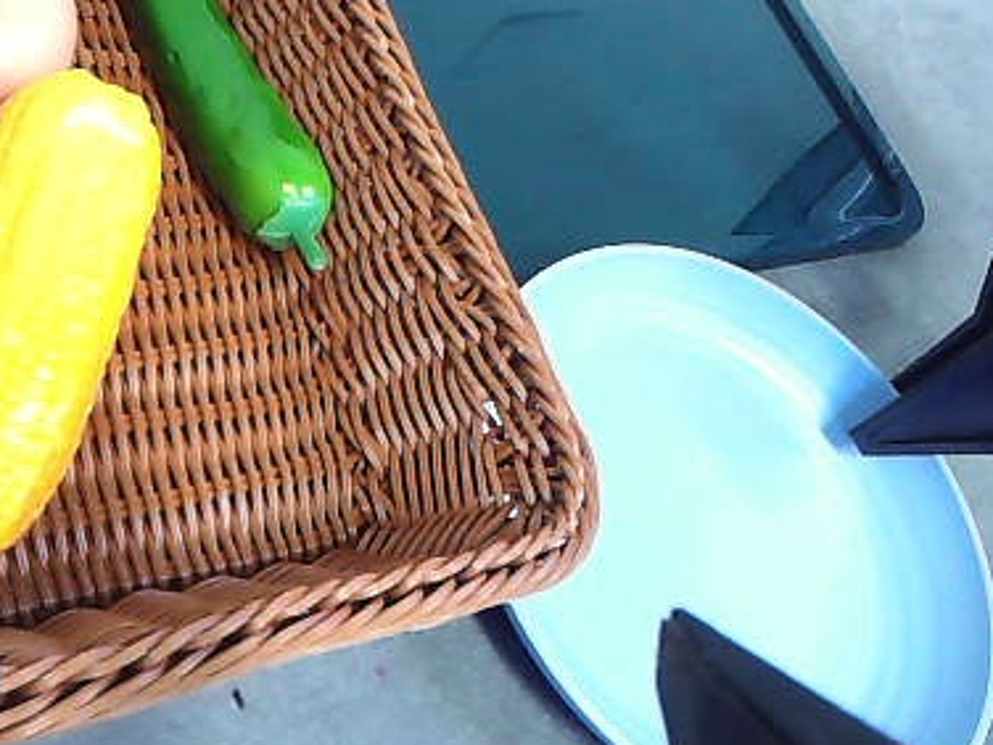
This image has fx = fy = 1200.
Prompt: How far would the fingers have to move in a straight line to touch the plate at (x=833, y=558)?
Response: 13.8 inches

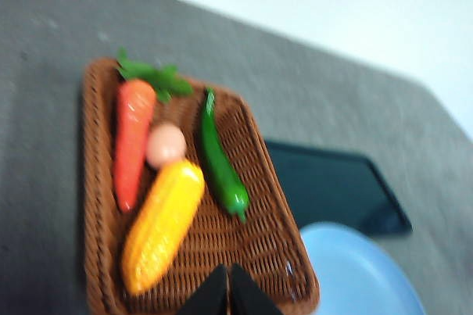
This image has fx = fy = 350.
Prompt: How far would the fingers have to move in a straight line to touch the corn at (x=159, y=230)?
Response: 7.1 inches

